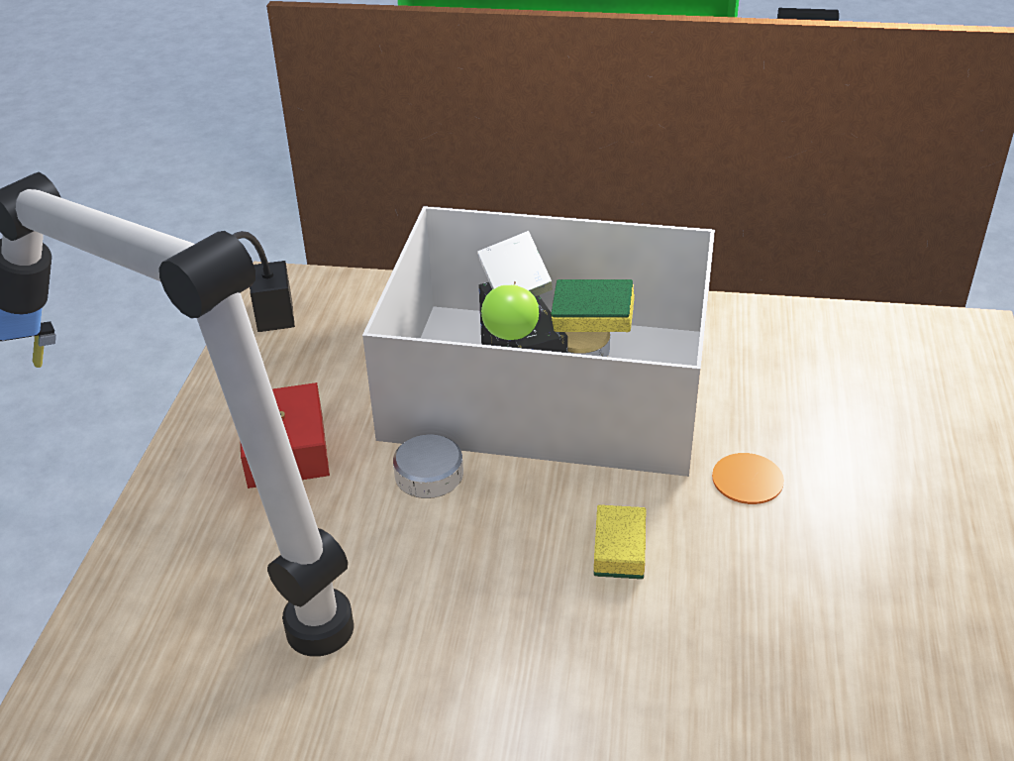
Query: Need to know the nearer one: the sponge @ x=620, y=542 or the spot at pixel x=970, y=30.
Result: sponge @ x=620, y=542
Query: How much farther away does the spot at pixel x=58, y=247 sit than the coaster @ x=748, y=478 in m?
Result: 2.05
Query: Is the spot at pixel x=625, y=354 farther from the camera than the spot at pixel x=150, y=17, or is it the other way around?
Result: spot at pixel x=150, y=17
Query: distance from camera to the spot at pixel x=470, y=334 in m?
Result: 1.66
